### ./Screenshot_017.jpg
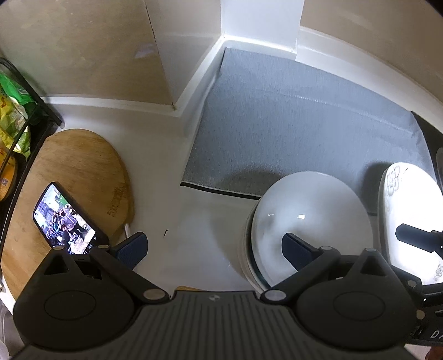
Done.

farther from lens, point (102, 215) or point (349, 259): Point (102, 215)
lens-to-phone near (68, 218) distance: 25 centimeters
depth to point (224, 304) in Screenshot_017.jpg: 6 centimeters
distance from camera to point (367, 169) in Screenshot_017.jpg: 28 centimeters
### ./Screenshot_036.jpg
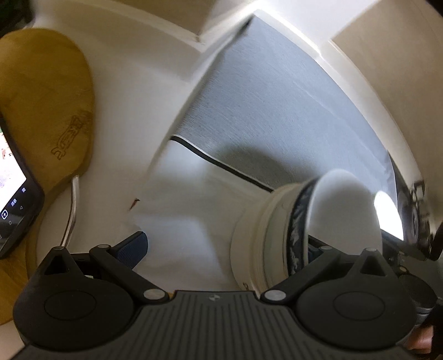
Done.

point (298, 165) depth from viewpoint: 26 centimeters
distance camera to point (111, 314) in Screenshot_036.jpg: 5 centimeters
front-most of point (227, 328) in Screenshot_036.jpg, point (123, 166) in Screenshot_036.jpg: Point (227, 328) in Screenshot_036.jpg
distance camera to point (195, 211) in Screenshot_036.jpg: 18 centimeters
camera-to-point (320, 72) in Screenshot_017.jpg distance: 35 centimeters
